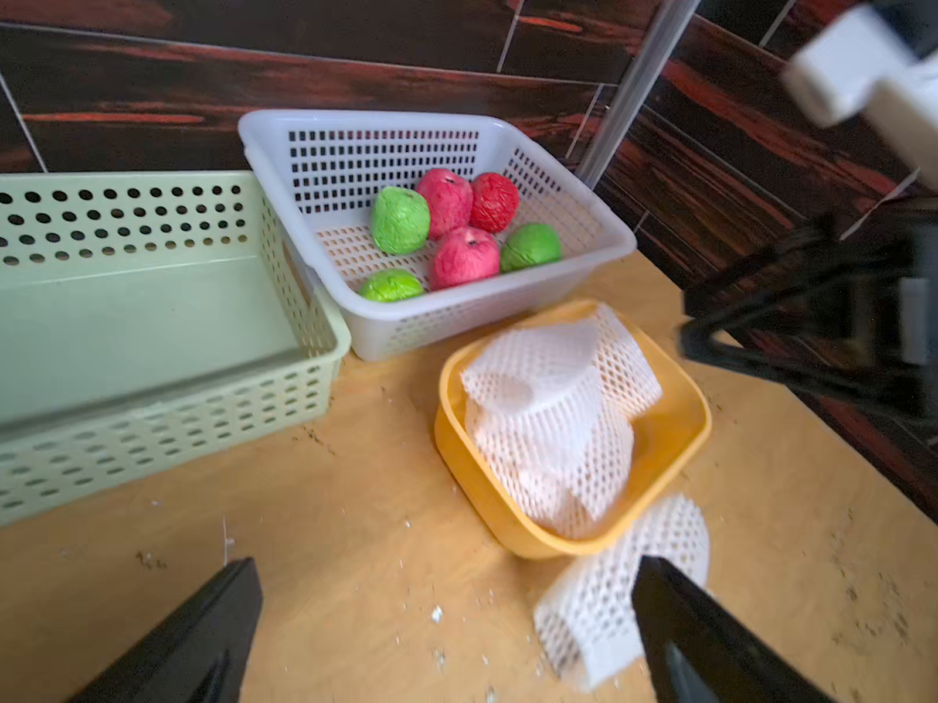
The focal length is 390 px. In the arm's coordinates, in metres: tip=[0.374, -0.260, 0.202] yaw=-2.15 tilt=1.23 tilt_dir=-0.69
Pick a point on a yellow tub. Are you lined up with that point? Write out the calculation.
Yellow tub: pixel (679, 426)
Spot straight below the gripper: (347, 675)
Error right in the image: about 0.271 m
Error up in the image: about 0.172 m
Image right, in the arm's axes = (cos(yaw), sin(yaw)) = (cos(-2.15), sin(-2.15)) = (-0.547, -0.837)
Image up, in the arm's axes = (-sin(yaw), cos(yaw)) = (0.837, -0.547)
Move = error right * image right + error up * image up = 0.271 * (-0.547, -0.837) + 0.172 * (0.837, -0.547) = (-0.004, -0.321) m
Target = tip + move = (0.374, -0.260) + (-0.004, -0.321) = (0.370, -0.581) m
Distance to move = sqrt((-0.004)^2 + (-0.321)^2) = 0.321 m
Lined up (within 0.02 m)? 0.321 >= 0.02, so no
